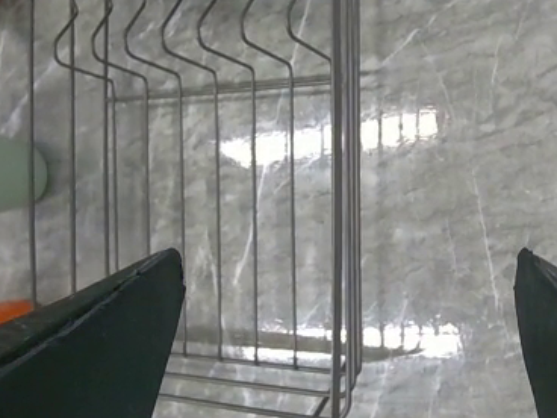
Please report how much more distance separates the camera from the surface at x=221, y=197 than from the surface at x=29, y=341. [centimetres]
36.4
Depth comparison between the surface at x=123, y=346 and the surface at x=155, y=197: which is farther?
surface at x=155, y=197
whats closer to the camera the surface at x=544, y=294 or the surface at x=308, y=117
surface at x=544, y=294
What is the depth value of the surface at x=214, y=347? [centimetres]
46.5
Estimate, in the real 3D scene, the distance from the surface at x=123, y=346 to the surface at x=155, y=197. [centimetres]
37.5
